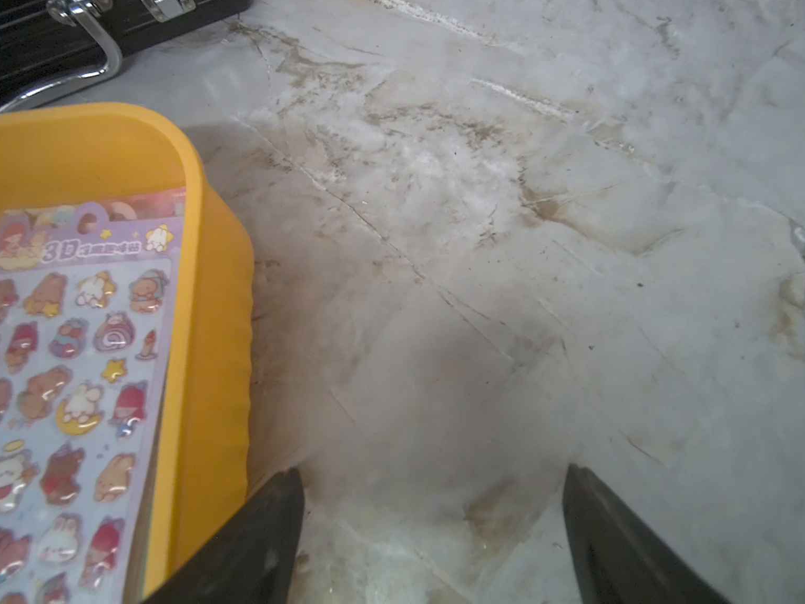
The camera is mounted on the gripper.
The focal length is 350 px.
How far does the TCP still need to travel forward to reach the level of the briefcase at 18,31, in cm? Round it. approximately 19 cm
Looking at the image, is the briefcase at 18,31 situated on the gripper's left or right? left
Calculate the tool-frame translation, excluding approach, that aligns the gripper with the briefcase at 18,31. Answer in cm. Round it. left: 26 cm, then up: 12 cm
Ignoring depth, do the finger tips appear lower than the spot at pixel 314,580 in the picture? no
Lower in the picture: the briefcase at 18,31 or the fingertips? the fingertips
